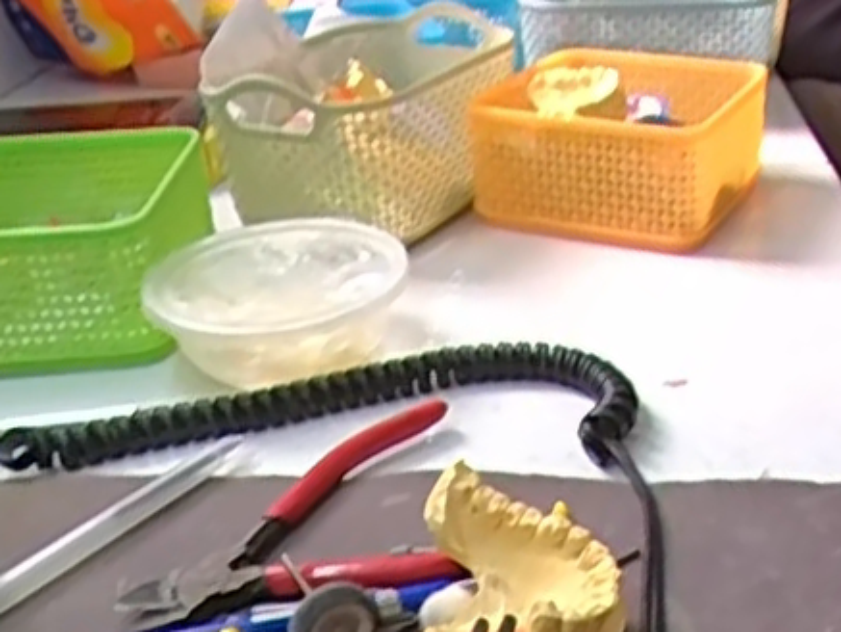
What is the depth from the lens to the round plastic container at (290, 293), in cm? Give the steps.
Opposite edges: (144, 316), (407, 255)
True size across the view ≈ 11.3 cm
Size in the image = √((407 - 144)² + (316 - 255)²) = 270 px
Focal length ≈ 1140 px
Depth = focal length × true size / size in the image = 1140 × 11.3 / 270 = 47.7 cm
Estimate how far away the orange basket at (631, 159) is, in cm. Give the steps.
Opposite edges: (469, 133), (759, 161)
True size across the view ≈ 16.1 cm
Size in the image = √((759 - 469)² + (161 - 133)²) = 291 px
Depth = focal length × true size / size in the image = 1140 × 16.1 / 291 = 63.1 cm
